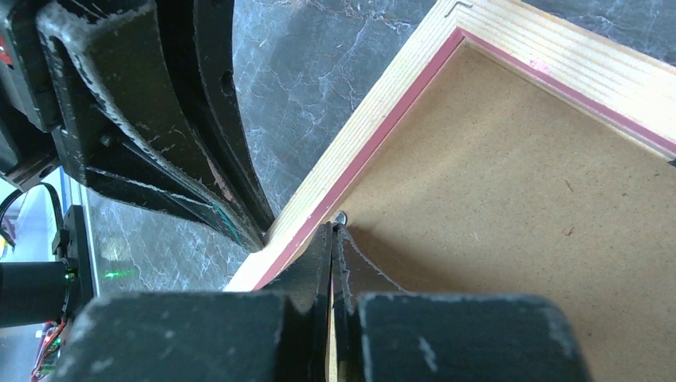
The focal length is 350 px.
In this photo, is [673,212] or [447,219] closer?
[673,212]

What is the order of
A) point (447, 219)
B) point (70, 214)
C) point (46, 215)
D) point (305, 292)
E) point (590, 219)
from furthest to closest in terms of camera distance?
point (46, 215) → point (70, 214) → point (447, 219) → point (590, 219) → point (305, 292)

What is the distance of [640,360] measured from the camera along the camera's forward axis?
0.090 m

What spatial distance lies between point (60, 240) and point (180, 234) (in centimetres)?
23.8

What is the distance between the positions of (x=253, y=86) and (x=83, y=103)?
14.4 cm

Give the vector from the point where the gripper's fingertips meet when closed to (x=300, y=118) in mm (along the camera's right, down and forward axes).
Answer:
(-19, -59, 47)

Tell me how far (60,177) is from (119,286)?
268 mm

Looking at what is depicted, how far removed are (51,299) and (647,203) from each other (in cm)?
45.6

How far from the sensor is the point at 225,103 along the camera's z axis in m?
0.126

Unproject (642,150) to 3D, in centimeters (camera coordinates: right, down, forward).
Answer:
(8.6, -1.2, 9.6)

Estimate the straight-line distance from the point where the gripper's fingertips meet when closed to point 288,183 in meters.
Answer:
0.056

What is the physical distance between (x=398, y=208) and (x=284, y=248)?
0.058 m

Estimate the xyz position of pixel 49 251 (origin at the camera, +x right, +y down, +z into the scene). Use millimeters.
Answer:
(-391, 81, 464)

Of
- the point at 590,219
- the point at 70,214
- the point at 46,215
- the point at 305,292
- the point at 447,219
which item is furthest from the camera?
the point at 46,215

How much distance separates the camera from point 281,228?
6.46 inches

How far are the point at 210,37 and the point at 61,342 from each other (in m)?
0.412

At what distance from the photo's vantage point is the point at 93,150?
0.119 meters

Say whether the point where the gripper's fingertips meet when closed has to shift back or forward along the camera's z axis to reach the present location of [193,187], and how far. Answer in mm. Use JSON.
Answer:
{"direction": "back", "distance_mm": 26}

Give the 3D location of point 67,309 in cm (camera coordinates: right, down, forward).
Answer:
(-27.3, 11.9, 34.7)

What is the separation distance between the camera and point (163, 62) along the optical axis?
9.2 cm

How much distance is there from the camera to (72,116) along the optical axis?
3.75 inches

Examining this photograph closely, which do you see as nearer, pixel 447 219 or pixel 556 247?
pixel 556 247

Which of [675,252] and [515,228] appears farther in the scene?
[515,228]

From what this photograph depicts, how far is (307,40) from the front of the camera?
7.97 inches

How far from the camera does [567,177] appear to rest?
105 mm

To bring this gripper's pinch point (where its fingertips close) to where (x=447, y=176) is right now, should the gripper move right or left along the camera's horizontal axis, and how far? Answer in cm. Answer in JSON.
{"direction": "right", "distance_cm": 4.3}

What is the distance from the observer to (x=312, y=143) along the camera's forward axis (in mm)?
188
